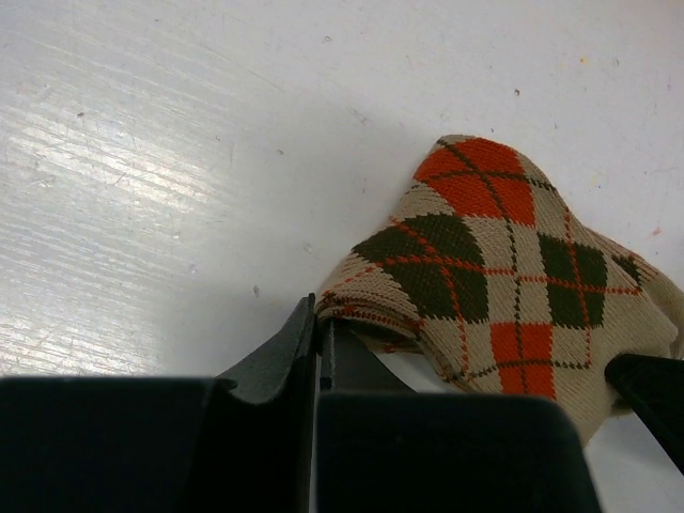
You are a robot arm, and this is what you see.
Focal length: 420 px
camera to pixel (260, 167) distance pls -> 149 mm
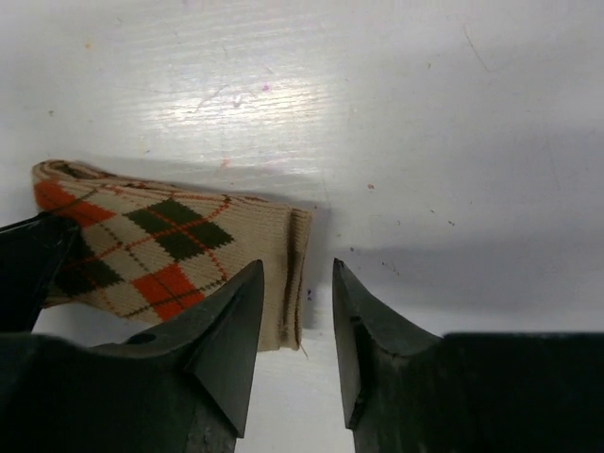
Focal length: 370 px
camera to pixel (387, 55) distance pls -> 158 mm
